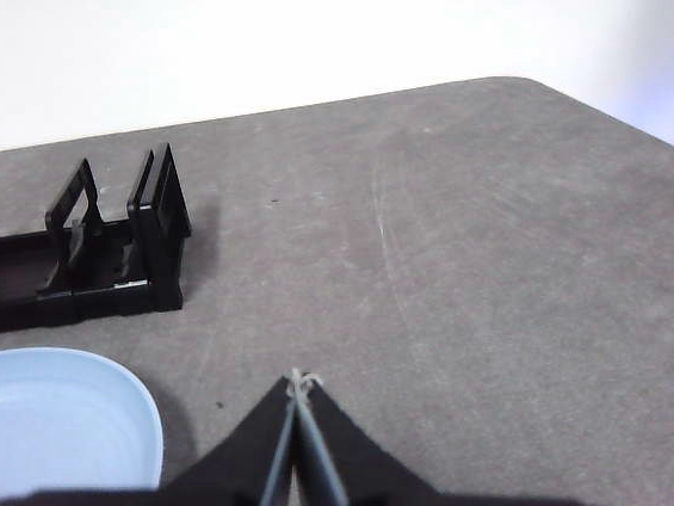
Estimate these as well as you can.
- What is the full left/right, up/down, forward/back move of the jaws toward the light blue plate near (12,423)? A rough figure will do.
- 16 centimetres to the left, 10 centimetres down, 14 centimetres forward.
